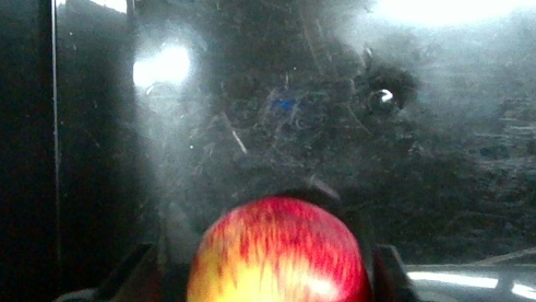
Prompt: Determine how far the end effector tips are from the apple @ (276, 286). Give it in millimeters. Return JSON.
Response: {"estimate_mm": 47}

